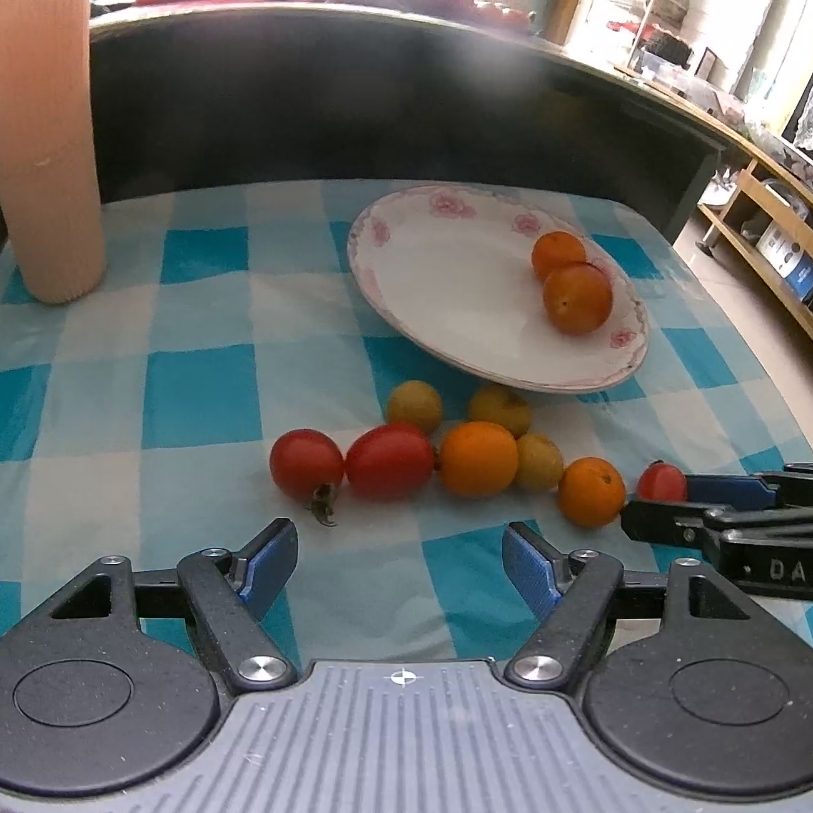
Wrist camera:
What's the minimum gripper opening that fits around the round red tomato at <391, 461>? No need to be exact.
Roughly 3 centimetres.
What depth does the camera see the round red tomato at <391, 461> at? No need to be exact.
Roughly 18 centimetres.
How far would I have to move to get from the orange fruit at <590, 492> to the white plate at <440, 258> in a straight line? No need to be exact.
Roughly 17 centimetres.
